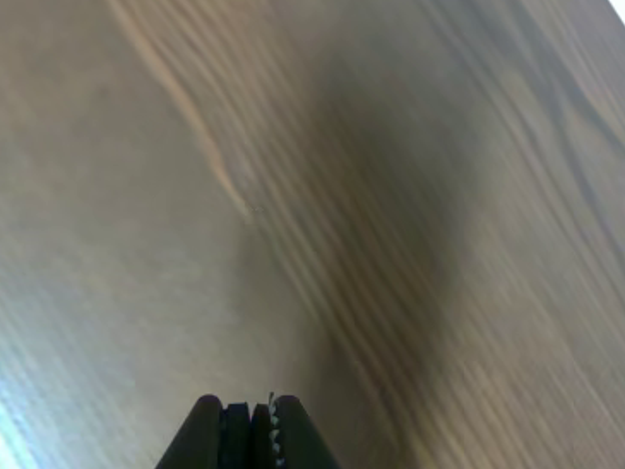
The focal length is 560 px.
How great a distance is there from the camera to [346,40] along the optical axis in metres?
0.374

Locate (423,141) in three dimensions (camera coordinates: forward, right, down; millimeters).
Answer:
(384, 73, -63)

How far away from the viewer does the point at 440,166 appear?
1.264 feet

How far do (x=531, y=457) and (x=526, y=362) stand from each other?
0.199 feet

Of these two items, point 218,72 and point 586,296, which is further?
point 586,296

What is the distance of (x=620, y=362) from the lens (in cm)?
41.4

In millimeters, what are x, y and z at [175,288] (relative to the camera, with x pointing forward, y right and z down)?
(309, -78, 30)

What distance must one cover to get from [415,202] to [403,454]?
0.157 m

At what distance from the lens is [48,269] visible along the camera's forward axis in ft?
0.936

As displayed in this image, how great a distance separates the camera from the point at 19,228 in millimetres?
283

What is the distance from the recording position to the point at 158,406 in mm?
296

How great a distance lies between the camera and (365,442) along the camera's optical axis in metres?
0.336

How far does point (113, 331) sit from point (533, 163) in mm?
307

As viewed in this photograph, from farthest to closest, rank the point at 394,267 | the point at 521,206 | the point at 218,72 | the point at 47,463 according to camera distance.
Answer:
the point at 521,206 > the point at 394,267 > the point at 218,72 > the point at 47,463

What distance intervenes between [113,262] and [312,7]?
211 millimetres

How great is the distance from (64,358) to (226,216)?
11.9 cm

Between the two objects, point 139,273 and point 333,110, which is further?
point 333,110

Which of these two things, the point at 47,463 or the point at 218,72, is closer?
the point at 47,463

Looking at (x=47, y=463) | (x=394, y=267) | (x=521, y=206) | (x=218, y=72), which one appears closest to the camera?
(x=47, y=463)

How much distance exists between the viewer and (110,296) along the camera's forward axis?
295mm

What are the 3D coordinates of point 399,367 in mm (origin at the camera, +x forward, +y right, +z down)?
(352, 52, 82)

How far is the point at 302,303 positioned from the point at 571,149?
239 mm

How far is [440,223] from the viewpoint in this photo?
1.241 feet
